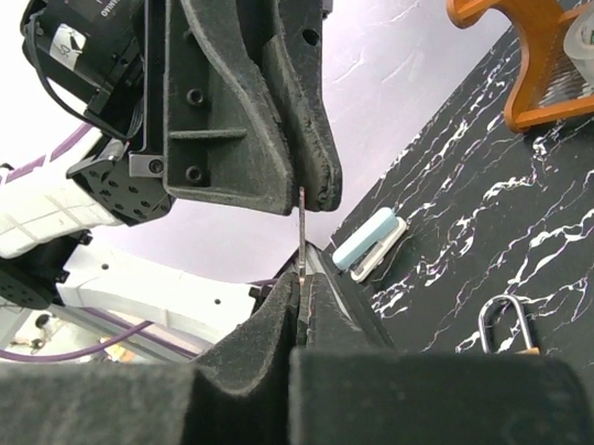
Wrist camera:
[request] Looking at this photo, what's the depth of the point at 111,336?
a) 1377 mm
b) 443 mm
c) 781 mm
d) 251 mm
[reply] c
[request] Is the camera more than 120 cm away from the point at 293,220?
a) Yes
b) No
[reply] b
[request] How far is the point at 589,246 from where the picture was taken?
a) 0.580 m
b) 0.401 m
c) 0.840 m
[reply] b
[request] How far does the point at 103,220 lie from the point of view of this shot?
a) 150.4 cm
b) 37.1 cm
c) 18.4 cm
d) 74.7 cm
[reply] b
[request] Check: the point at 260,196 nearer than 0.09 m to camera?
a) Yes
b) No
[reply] b
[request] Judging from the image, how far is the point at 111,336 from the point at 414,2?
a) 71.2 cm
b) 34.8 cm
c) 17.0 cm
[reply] a
